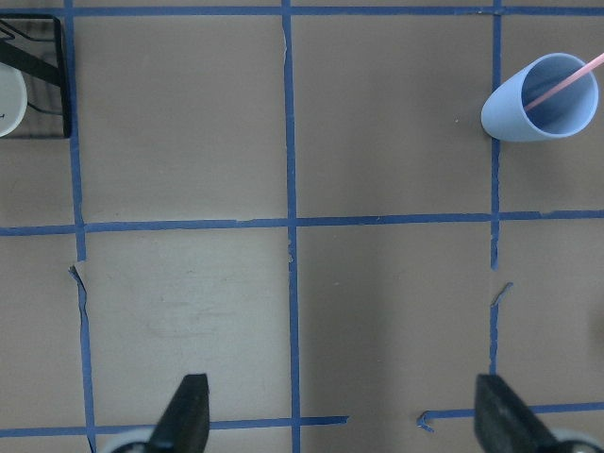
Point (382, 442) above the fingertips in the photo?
no
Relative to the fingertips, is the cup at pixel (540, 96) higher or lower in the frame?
higher
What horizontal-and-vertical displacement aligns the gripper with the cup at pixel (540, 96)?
24.1 cm to the right / 16.5 cm up
